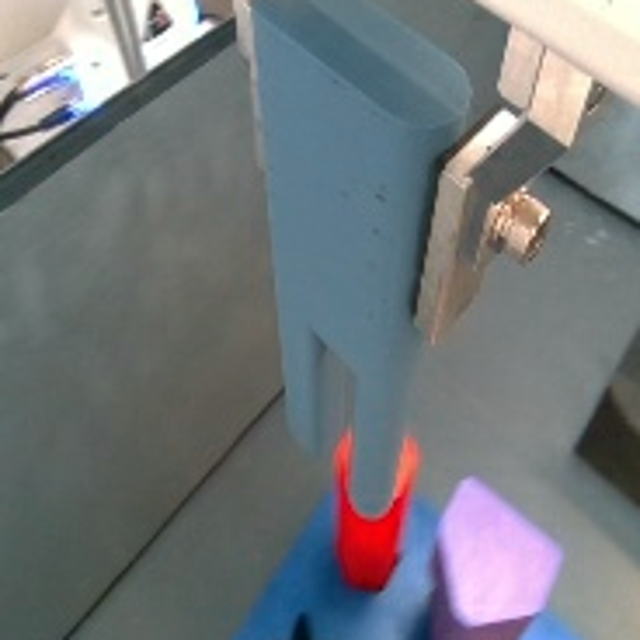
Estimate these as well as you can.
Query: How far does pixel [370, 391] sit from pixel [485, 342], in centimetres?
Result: about 35.7 centimetres
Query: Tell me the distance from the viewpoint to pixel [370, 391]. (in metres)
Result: about 0.176 metres
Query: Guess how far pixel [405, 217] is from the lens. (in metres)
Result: about 0.130 metres
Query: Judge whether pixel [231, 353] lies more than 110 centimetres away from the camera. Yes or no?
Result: no
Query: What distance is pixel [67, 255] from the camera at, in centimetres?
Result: about 38.6 centimetres
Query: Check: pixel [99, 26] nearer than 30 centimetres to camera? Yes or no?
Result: no
